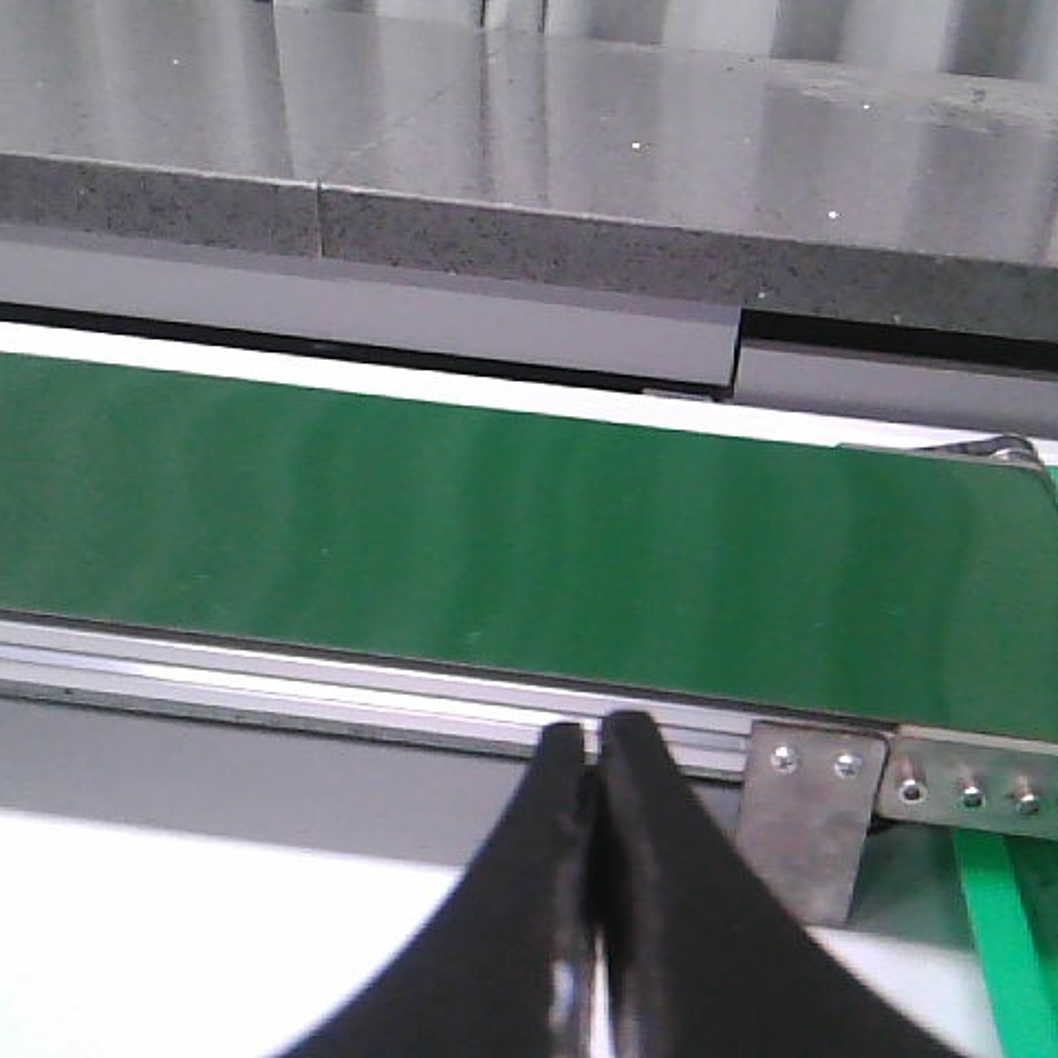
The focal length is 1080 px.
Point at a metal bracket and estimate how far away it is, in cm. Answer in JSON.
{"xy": [810, 776], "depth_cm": 27.6}
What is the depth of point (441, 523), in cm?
33.5
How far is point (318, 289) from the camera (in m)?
0.58
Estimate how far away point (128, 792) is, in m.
0.32
